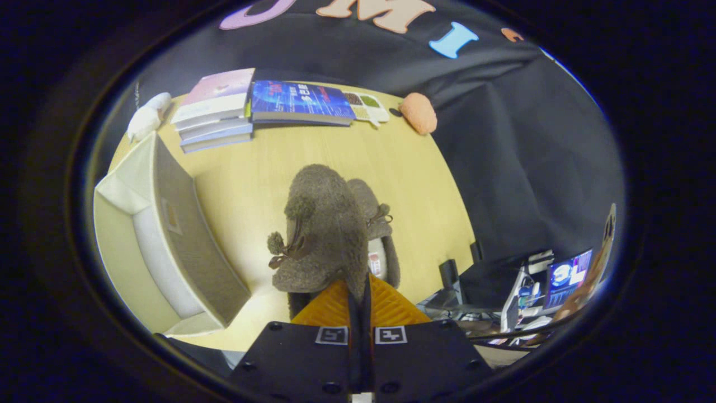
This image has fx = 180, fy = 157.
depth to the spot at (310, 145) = 15 in
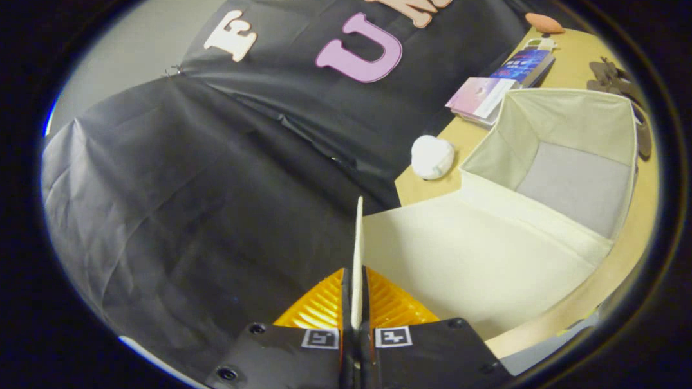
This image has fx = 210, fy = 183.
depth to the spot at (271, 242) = 19 in
